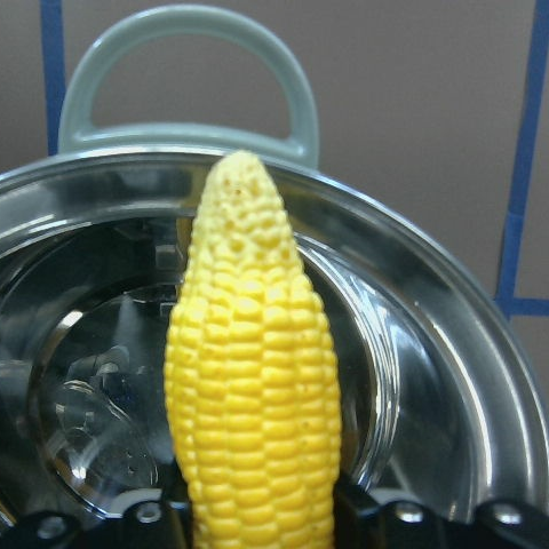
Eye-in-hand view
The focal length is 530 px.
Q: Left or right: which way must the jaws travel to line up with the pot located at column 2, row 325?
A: Going by the photo, left.
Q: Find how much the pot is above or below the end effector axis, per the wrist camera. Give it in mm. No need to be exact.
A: That's 28 mm up, gripper frame.
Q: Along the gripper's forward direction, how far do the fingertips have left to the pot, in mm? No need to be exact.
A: Estimated 74 mm.
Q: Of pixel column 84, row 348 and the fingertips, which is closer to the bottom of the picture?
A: The fingertips are closer to the bottom edge than pixel column 84, row 348.
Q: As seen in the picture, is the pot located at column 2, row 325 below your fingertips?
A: No.
